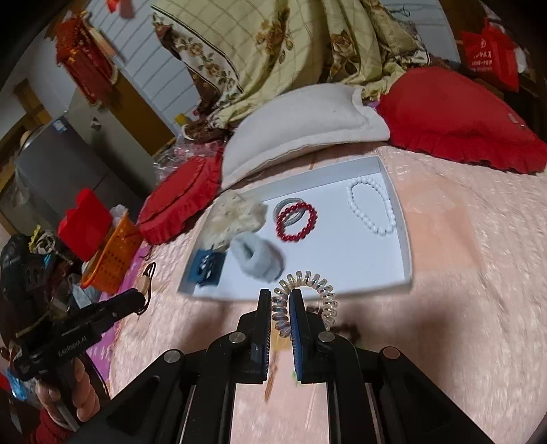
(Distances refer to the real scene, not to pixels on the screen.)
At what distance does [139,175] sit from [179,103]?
84.2cm

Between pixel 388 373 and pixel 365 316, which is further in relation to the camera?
pixel 365 316

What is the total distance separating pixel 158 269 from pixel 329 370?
20.26 inches

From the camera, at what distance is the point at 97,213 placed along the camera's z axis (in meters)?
0.521

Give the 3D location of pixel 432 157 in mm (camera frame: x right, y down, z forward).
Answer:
(260, -140, 255)

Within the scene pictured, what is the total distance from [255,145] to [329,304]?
1.257 ft

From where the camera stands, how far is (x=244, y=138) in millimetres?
435

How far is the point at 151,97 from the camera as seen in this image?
938 millimetres

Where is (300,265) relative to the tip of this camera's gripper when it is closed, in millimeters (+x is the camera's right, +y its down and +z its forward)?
(31, -6, 143)

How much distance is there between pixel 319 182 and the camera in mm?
342

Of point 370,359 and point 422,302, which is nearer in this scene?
point 370,359

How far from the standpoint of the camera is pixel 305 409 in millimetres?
162

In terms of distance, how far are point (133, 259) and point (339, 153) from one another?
0.709 meters

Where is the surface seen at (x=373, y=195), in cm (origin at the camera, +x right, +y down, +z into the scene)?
(14.2, -6.8, 27.8)

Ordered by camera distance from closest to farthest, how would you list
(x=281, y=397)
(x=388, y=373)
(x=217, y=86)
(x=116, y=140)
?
(x=388, y=373) < (x=281, y=397) < (x=217, y=86) < (x=116, y=140)

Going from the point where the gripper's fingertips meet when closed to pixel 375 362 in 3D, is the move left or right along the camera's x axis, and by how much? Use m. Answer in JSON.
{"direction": "right", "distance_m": 0.038}

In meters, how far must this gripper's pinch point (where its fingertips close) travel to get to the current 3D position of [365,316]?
0.120

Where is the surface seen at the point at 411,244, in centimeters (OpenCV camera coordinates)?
(15.6, 0.3, 20.7)

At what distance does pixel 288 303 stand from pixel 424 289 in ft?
0.508

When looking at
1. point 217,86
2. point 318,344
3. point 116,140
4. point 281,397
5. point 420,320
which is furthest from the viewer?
point 116,140

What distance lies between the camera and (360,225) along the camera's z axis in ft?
0.857

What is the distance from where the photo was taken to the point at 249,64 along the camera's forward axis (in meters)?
0.677

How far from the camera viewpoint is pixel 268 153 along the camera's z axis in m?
0.400

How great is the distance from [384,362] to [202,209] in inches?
19.29

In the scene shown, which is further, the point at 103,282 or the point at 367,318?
the point at 103,282

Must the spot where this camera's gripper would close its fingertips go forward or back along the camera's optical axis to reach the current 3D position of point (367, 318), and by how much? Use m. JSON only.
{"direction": "forward", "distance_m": 0.063}

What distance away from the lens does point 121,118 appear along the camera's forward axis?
1025 millimetres
